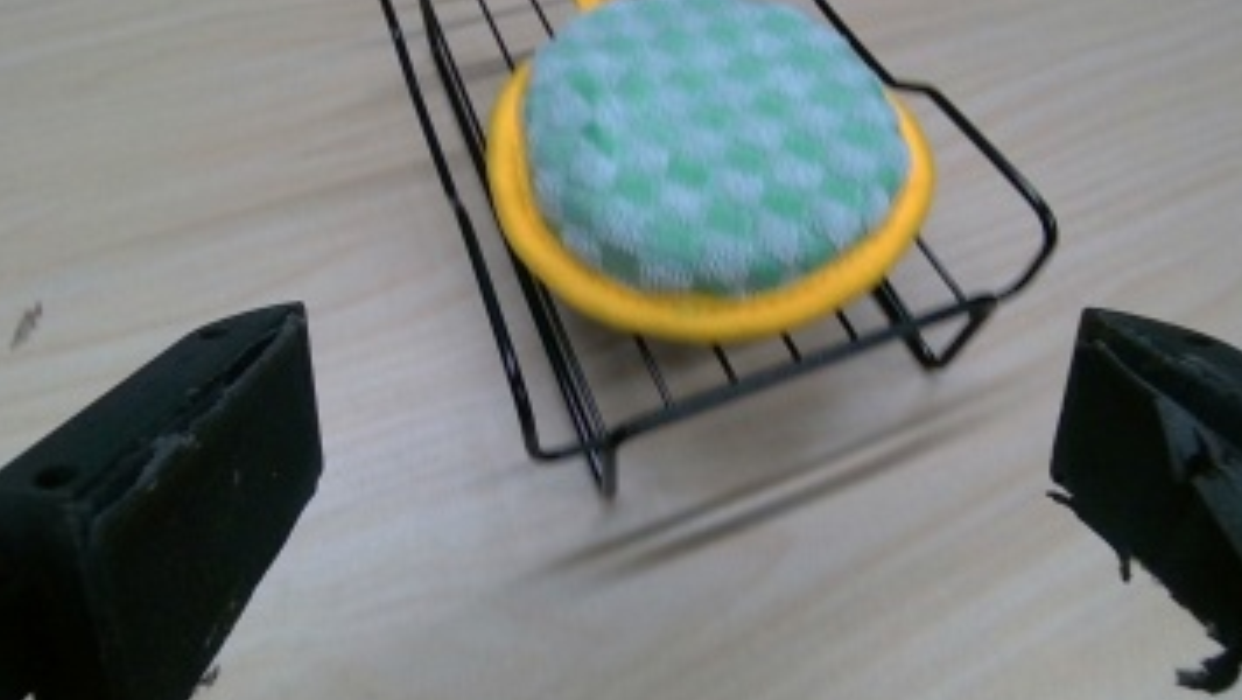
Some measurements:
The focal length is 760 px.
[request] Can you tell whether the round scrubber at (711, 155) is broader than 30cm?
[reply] No.
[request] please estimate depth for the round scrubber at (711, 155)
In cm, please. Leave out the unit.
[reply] 19.3
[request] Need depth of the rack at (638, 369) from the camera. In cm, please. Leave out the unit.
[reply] 23.0
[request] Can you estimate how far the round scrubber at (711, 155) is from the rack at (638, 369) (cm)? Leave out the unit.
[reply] 7.1
